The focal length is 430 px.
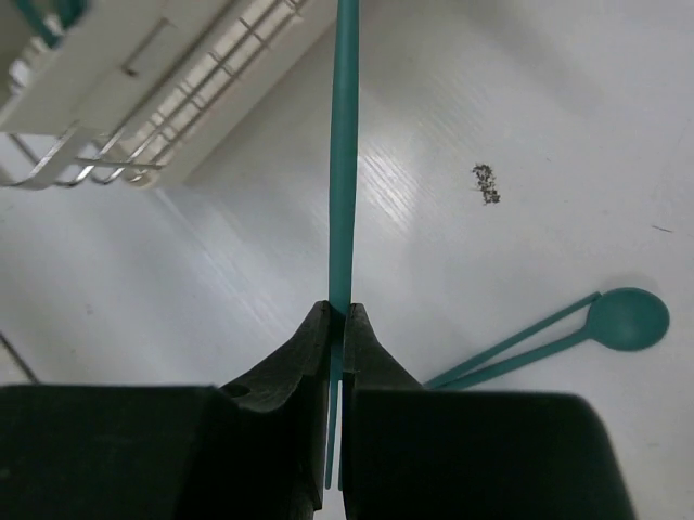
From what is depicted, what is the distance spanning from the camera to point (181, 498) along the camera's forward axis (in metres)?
0.029

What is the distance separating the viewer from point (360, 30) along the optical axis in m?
0.307

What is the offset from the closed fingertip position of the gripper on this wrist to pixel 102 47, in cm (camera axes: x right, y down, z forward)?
(-9.3, -10.1, 1.5)

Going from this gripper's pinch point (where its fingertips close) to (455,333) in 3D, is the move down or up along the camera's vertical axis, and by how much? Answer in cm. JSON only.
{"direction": "down", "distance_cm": 3.5}

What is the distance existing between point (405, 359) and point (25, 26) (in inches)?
10.93

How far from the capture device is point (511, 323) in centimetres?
29.5

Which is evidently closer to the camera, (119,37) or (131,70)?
(119,37)

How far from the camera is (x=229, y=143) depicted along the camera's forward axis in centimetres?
33.0

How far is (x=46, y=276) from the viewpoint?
14.45 inches

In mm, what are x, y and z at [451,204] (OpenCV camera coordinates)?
(67, -37, 300)

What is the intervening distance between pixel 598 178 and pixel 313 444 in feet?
0.922

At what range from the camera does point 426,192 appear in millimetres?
303

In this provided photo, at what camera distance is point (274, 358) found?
0.306ft

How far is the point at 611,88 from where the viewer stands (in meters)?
0.277

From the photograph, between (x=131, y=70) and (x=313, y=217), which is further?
(x=313, y=217)

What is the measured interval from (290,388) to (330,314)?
5.4 cm

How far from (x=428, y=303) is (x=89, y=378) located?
296 mm

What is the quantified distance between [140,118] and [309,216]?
13.0 cm

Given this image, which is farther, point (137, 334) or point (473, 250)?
point (137, 334)

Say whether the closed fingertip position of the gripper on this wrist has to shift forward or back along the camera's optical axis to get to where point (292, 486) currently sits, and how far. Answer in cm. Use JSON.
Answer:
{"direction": "back", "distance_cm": 8.4}

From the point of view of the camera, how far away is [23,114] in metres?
0.162

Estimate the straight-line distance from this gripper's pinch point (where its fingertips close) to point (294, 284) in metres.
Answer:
0.180

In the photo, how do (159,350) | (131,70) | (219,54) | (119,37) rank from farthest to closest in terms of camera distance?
(159,350) > (219,54) > (131,70) > (119,37)

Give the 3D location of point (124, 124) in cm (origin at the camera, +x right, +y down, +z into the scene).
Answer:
(-12.3, -7.0, 22.3)

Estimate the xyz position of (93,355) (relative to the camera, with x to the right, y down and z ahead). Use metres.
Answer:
(-0.225, 0.085, 0.361)

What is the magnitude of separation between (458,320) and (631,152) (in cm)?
15.9

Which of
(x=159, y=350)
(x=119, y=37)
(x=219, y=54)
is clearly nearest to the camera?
(x=119, y=37)
